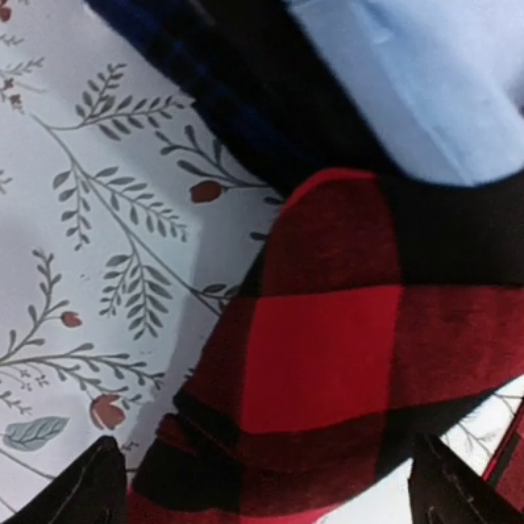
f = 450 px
Prompt: If a hook dragged the flannel shirt seen at (398, 298) horizontally until it lined up with the picture's centre, would it move left or right?
a) right b) left
Response: b) left

Prompt: A puck slides from the flannel shirt seen at (398, 298) horizontally toward the left border of the image. Will it go over the image's central vertical line?
a) yes b) no
Response: a) yes

Prompt: Sliding the camera sideways to get the cloth seen at (424, 15) out of the shot quickest, which way should it move, right or left?
a) right b) left
Response: b) left

Prompt: To set a cup down as far from the cloth seen at (424, 15) as possible, which side of the image should it go on, right or left?
a) right b) left
Response: b) left

